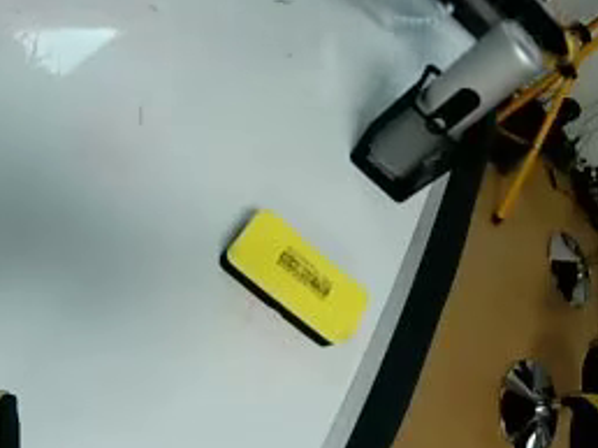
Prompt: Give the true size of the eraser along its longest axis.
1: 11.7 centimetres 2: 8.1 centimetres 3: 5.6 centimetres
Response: 1

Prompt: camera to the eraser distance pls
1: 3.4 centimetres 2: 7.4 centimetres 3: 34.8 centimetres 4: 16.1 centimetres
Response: 3

